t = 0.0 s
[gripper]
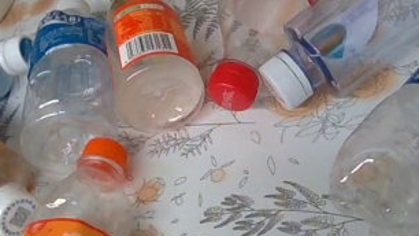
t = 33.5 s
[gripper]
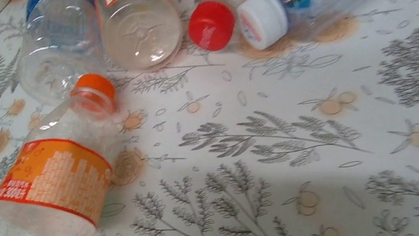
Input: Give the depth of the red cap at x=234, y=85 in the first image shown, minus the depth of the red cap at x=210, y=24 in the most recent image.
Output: 136 mm.
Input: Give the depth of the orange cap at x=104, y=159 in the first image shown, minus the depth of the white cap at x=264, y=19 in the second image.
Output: 168 mm.
